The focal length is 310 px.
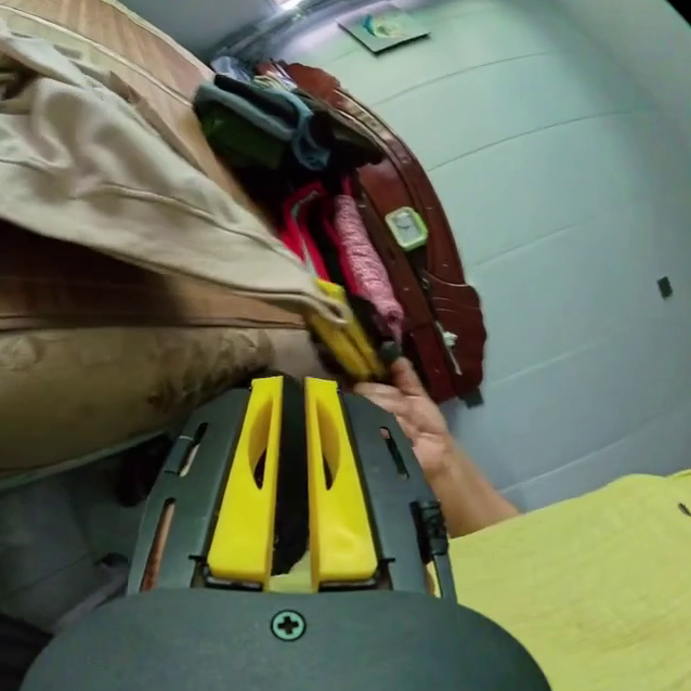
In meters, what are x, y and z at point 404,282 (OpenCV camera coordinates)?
(0.266, -0.283, 1.366)

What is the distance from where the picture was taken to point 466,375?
4.497 ft

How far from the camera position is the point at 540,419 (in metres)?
1.386

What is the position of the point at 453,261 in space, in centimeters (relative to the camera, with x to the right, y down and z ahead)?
(51.9, -40.3, 142.2)

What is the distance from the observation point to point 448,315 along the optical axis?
1.407 meters

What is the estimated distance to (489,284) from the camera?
1.459 metres

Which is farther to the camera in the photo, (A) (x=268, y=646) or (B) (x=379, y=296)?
(B) (x=379, y=296)

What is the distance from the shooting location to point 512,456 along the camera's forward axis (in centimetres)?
142.6

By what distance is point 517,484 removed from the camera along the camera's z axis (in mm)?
1412

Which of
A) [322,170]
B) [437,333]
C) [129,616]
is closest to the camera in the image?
[129,616]

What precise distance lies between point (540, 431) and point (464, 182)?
1.309 m

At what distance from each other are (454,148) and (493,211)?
41.2cm

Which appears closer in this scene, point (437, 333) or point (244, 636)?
point (244, 636)

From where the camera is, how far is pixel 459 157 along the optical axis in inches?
57.54

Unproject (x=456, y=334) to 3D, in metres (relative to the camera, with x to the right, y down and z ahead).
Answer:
(0.513, -0.060, 1.390)

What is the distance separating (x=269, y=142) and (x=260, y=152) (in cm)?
4.0

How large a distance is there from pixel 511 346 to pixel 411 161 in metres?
1.041

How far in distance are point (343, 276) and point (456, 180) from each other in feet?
3.520

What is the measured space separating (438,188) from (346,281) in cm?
103.1

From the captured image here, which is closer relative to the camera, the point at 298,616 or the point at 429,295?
the point at 298,616

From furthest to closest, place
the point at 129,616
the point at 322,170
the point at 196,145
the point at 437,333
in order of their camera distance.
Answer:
the point at 437,333, the point at 322,170, the point at 196,145, the point at 129,616

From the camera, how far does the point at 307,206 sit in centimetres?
102.5

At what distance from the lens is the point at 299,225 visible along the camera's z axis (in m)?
0.972
